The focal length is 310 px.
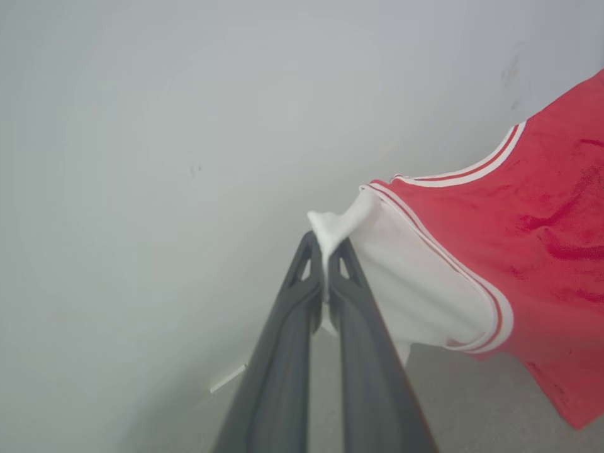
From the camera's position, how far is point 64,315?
520 mm

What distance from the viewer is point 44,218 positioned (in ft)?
1.460

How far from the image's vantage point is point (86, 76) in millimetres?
387

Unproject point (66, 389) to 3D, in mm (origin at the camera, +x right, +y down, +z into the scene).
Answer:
(-422, 293, 587)

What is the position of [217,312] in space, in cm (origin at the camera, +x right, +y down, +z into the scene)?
(-16.1, 16.4, 61.7)

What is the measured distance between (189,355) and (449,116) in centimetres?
71.3

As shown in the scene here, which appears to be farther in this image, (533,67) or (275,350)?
(533,67)

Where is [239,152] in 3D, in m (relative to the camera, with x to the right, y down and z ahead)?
(-0.096, -0.116, 0.490)

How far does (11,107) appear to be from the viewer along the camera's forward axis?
1.241 ft

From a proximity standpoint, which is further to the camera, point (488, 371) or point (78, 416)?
point (78, 416)

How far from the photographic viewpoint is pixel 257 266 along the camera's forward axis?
23.57 inches

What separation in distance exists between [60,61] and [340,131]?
0.382 meters

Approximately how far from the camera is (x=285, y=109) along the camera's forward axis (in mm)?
481

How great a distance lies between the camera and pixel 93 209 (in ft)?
1.511

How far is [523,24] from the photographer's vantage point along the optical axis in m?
0.548

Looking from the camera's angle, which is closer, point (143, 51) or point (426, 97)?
point (143, 51)

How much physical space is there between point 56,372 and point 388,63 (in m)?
0.778

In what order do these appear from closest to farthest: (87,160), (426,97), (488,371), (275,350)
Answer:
(275,350)
(488,371)
(87,160)
(426,97)

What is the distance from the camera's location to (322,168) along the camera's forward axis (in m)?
0.549

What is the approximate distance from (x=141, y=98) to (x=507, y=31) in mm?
662

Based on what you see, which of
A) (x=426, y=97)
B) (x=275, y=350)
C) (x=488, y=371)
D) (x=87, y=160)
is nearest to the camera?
(x=275, y=350)

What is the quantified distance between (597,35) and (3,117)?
1142 mm

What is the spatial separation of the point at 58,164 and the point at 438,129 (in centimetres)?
62.5
